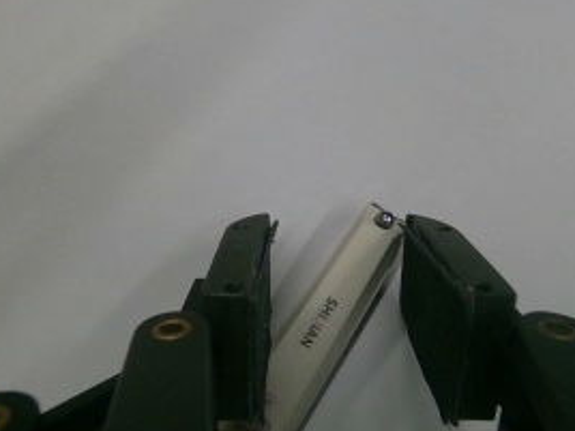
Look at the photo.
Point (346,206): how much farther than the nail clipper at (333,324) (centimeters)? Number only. 2.6
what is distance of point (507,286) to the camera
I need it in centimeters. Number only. 7.0
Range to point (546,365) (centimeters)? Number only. 5.9
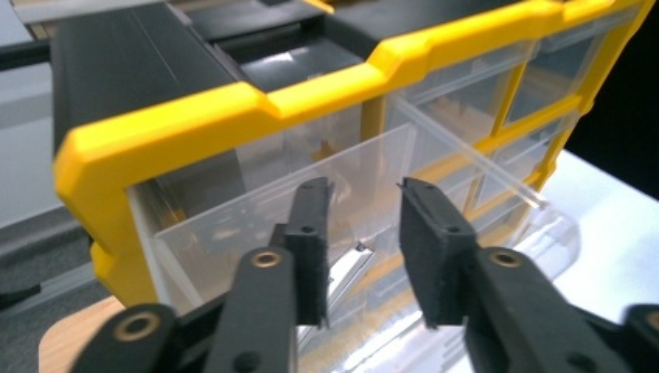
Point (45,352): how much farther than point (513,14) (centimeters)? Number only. 17.4
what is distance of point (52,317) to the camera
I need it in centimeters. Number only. 107.5
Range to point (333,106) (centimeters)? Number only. 14.4
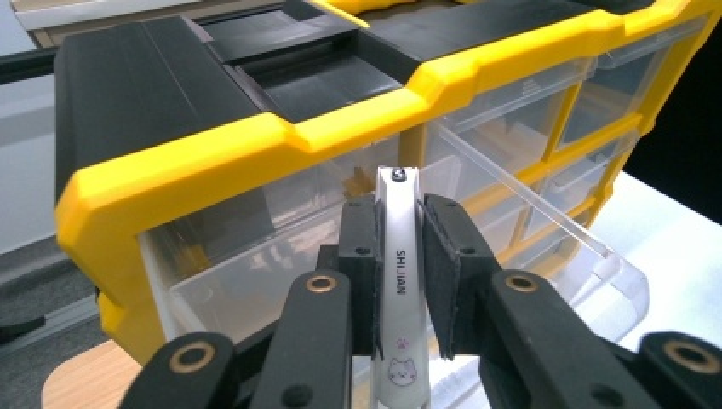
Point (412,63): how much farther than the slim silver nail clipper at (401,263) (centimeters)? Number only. 6.5
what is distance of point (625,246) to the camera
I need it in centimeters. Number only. 47.8
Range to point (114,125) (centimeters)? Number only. 12.4
